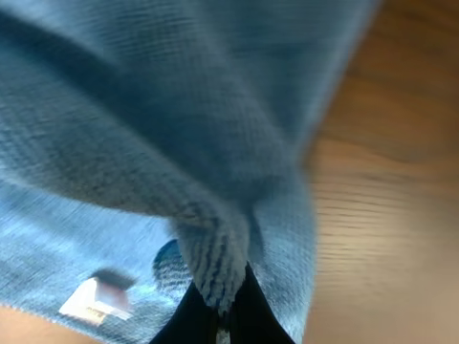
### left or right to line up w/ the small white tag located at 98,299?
Left.

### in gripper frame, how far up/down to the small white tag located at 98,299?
4.4 cm down.

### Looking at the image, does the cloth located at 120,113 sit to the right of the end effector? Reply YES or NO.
NO.

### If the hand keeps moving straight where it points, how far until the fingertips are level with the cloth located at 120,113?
4.0 cm.

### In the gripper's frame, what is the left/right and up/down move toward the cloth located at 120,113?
3.7 cm left; 4.3 cm up.

